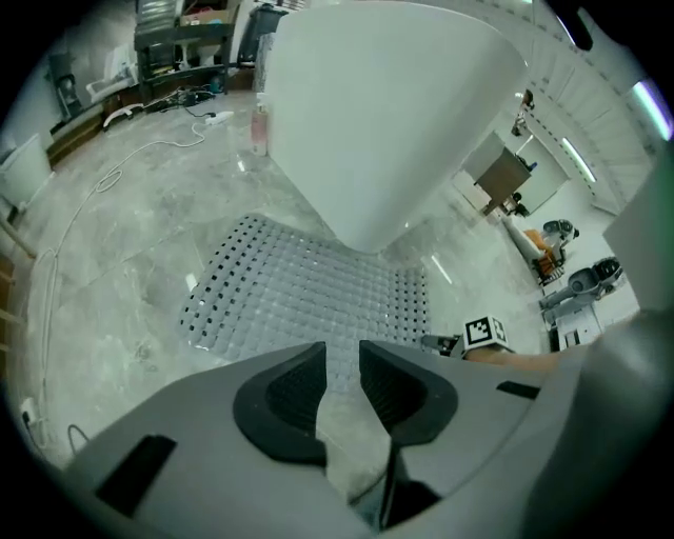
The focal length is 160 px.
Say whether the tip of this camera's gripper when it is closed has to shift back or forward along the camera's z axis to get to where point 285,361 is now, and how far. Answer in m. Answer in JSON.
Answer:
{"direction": "back", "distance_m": 0.042}

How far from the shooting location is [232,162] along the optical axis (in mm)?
507

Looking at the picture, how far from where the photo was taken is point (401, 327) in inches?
16.15

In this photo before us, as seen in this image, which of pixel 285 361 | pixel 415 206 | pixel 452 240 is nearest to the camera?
pixel 285 361

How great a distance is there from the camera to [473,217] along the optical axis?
1245 mm

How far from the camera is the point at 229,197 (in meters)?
0.43

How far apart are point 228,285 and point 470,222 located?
1.64m

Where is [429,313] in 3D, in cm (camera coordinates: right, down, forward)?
(29.2, 15.5, 46.8)

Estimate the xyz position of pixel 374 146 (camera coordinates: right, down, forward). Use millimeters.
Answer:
(72, -244, 278)

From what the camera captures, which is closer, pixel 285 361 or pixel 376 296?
pixel 285 361

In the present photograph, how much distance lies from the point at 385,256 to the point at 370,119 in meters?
0.40

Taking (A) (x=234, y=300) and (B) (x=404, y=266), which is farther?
(B) (x=404, y=266)

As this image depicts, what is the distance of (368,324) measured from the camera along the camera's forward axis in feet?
1.27

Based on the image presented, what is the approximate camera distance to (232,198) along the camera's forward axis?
1.411 ft

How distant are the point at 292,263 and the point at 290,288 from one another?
0.07 metres

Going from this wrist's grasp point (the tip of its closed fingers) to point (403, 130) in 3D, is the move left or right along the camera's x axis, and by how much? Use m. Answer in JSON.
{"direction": "right", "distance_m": 0.107}

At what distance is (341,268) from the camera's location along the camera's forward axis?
441 mm

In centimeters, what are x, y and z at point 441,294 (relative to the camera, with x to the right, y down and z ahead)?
(39.2, 11.0, 54.4)

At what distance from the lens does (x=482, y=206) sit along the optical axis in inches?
57.76

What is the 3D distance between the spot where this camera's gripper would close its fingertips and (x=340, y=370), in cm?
27.1

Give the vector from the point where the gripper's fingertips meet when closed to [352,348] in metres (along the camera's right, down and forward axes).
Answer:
(0.022, 0.141, 0.235)

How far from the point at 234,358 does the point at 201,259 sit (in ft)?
0.81

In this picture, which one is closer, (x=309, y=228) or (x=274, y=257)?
(x=274, y=257)

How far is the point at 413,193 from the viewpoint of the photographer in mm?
311

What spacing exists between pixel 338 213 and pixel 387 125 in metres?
0.26

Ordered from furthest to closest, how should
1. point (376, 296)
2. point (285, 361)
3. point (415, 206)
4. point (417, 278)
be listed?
point (417, 278)
point (376, 296)
point (415, 206)
point (285, 361)

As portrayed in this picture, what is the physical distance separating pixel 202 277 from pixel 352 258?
1.297 feet
